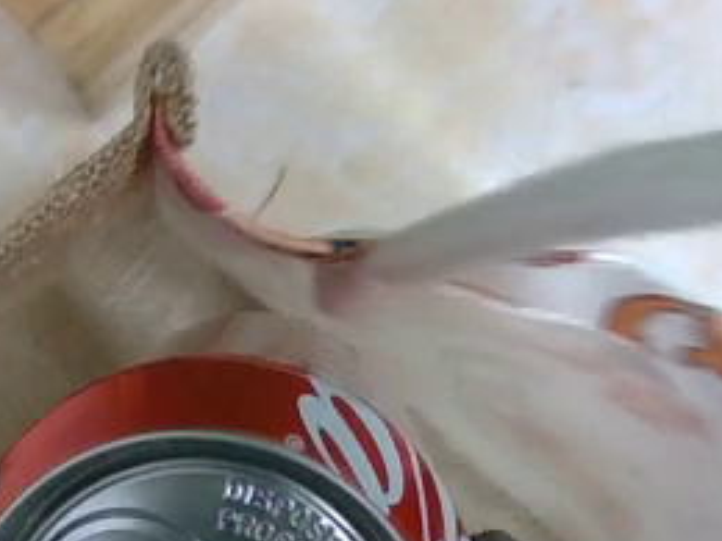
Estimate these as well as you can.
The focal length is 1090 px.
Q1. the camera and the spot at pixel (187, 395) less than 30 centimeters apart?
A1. yes

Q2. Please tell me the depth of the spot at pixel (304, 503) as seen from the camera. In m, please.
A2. Looking through the camera, the spot at pixel (304, 503) is about 0.112 meters away.

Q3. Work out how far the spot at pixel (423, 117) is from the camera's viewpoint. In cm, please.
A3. The spot at pixel (423, 117) has a depth from the camera of 31.6 centimeters.

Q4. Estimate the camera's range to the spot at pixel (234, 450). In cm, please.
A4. The spot at pixel (234, 450) sits 11.1 centimeters from the camera.

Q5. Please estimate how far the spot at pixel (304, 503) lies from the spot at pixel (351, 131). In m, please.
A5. A straight line from the spot at pixel (304, 503) to the spot at pixel (351, 131) would be 0.211 meters long.

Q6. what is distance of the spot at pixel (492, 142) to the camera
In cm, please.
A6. From where the picture was taken, the spot at pixel (492, 142) is about 31.8 centimeters away.

